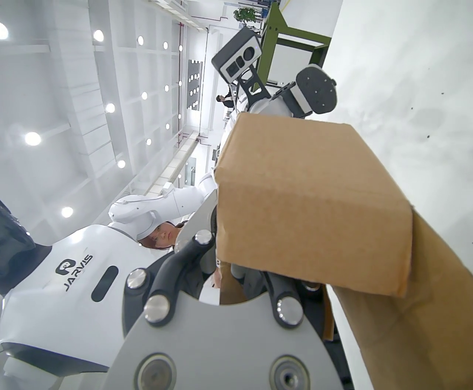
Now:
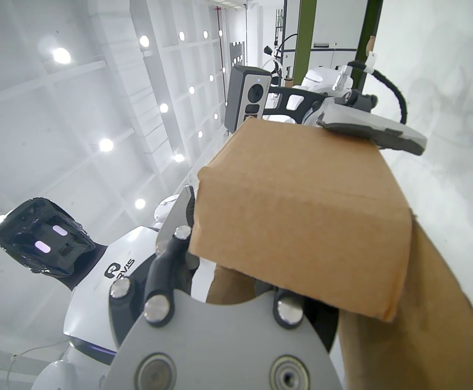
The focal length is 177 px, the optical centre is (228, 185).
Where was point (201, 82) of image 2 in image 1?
[155, 90]
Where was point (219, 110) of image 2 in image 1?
[171, 120]
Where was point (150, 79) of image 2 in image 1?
[99, 75]
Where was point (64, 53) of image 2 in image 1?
[3, 28]
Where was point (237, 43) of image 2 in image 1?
[196, 61]
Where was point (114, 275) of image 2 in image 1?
[68, 272]
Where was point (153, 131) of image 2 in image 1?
[94, 131]
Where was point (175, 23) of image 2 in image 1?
[135, 26]
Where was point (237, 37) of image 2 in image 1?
[196, 56]
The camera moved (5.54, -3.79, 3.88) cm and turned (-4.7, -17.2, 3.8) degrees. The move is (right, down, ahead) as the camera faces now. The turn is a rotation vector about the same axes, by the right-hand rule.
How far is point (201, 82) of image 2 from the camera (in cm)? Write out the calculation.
Match in image 1: (155, 90)
Lens distortion: small
Corrected for the turn = (155, 90) rotated by (4.7, 17.2, -3.8) degrees = (204, 82)
Parallax in x = 204 - 201 = 3 px, too small to triangulate
Depth ≈ 557.4 cm
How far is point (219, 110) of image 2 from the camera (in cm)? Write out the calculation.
Match in image 1: (171, 120)
Lens distortion: small
Corrected for the turn = (171, 120) rotated by (4.7, 17.2, -3.8) degrees = (221, 109)
Parallax in x = 221 - 219 = 2 px, too small to triangulate
Depth ≈ 656.4 cm
